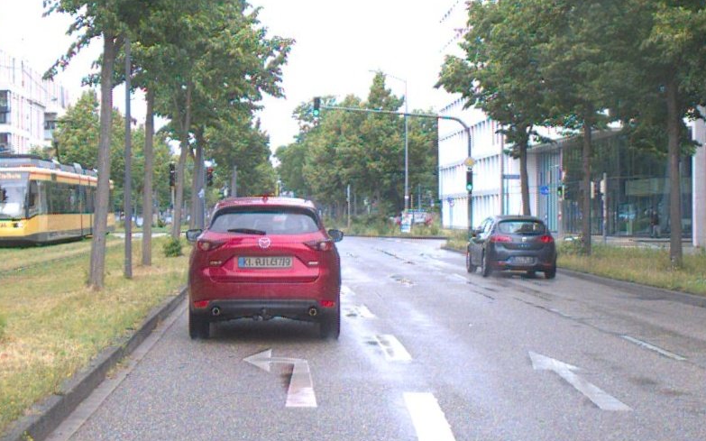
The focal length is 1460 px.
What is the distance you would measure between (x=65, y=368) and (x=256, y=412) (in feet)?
6.59

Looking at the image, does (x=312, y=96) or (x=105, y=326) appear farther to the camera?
(x=312, y=96)

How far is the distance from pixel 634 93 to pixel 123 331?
21417 millimetres

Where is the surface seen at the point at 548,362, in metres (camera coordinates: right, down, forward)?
(2.07, 1.43, 15.52)

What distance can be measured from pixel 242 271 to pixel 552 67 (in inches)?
1074

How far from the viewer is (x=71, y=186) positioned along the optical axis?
208ft

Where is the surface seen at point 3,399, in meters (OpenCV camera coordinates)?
(-2.49, 1.21, 10.29)

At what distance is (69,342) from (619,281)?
63.1 ft

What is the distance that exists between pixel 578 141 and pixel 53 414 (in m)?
36.5

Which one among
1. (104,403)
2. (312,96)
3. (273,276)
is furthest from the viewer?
(312,96)

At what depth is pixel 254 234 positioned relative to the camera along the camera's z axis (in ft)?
54.5

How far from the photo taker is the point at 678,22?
1246 inches

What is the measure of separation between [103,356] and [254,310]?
9.71 ft

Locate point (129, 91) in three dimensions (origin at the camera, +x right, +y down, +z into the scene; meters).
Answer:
(-4.51, -2.47, 29.16)

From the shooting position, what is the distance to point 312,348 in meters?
16.6

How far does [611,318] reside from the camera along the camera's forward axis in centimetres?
2117

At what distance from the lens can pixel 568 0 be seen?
34216mm

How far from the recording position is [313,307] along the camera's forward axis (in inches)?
659

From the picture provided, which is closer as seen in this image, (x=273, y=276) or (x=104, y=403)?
(x=104, y=403)

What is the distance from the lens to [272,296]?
1647 cm

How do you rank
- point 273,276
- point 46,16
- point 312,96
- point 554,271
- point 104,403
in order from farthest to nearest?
point 312,96 > point 554,271 > point 46,16 > point 273,276 > point 104,403

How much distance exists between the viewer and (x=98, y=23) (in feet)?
76.0

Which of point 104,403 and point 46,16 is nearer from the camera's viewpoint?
point 104,403
